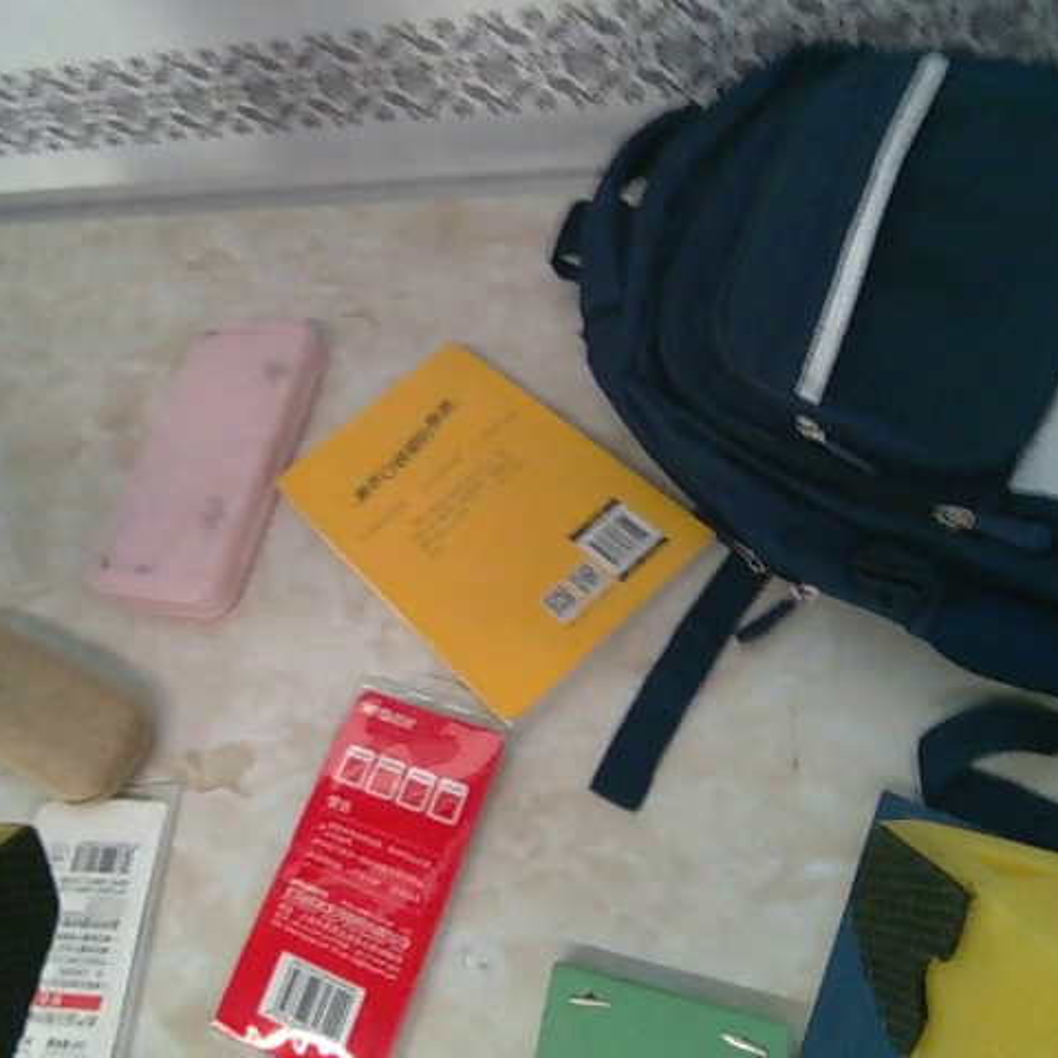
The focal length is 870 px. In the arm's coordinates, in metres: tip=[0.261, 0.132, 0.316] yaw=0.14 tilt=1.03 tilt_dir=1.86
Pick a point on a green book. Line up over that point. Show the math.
Green book: pixel (600, 1015)
Where the gripper would land: (637, 1020)
Error right in the image ≈ -0.014 m
Error up in the image ≈ 0.002 m
Image right, in the arm's axes = (cos(yaw), sin(yaw)) = (cos(0.14), sin(0.14)) = (0.990, 0.140)
Image up, in the arm's axes = (-sin(yaw), cos(yaw)) = (-0.140, 0.990)
Move = error right · image right + error up · image up = -0.014 · (0.990, 0.140) + 0.002 · (-0.140, 0.990) = (-0.014, 0.000) m
New position = tip + move = (0.261, 0.132) + (-0.014, 0.000) = (0.247, 0.132) m
Distance to move = √((-0.014)² + 0.000²) = 0.014 m
Lined up to begin with (within 0.02 m)? 0.014 < 0.02, so yes
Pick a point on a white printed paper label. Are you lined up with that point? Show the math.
White printed paper label: pixel (102, 847)
Where the gripper would land: (637, 1020)
Error right in the image ≈ -0.254 m
Error up in the image ≈ 0.080 m
Image right, in the arm's axes = (cos(yaw), sin(yaw)) = (cos(0.14), sin(0.14)) = (0.990, 0.140)
Image up, in the arm's axes = (-sin(yaw), cos(yaw)) = (-0.140, 0.990)
Move = error right · image right + error up · image up = -0.254 · (0.990, 0.140) + 0.080 · (-0.140, 0.990) = (-0.263, 0.044) m
New position = tip + move = (0.261, 0.132) + (-0.263, 0.044) = (-0.002, 0.176) m
Distance to move = √((-0.263)² + 0.044²) = 0.267 m
Lined up (within 0.02 m)? 0.267 ≥ 0.02, so no
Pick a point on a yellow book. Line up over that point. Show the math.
Yellow book: pixel (512, 541)
Where the gripper would land: (637, 1020)
Error right in the image ≈ -0.039 m
Error up in the image ≈ 0.221 m
Image right, in the arm's axes = (cos(yaw), sin(yaw)) = (cos(0.14), sin(0.14)) = (0.990, 0.140)
Image up, in the arm's axes = (-sin(yaw), cos(yaw)) = (-0.140, 0.990)
Move = error right · image right + error up · image up = -0.039 · (0.990, 0.140) + 0.221 · (-0.140, 0.990) = (-0.070, 0.213) m
New position = tip + move = (0.261, 0.132) + (-0.070, 0.213) = (0.191, 0.345) m
Distance to move = √((-0.070)² + 0.213²) = 0.224 m
Lined up to begin with (within 0.02 m)? 0.224 ≥ 0.02, so no
